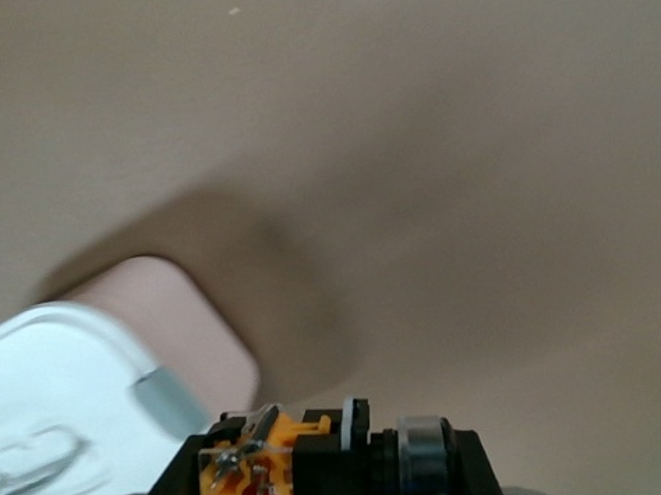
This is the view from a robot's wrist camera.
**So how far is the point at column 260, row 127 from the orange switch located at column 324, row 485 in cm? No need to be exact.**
38

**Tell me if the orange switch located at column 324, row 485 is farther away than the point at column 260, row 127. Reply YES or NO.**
NO.

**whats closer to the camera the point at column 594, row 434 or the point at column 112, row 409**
point at column 112, row 409

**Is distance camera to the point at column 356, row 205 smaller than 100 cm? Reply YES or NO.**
YES.

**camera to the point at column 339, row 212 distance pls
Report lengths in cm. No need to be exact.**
49

